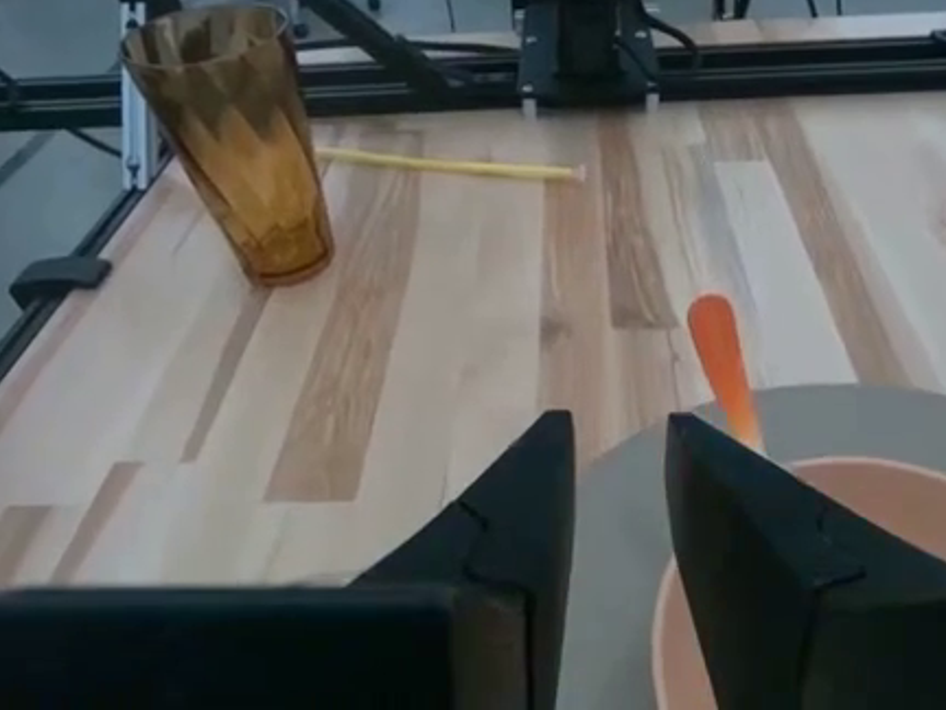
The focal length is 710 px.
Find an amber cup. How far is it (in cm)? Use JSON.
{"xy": [237, 141], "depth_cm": 39.6}
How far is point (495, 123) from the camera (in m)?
0.62
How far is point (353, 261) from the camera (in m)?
0.48
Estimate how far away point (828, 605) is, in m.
0.06
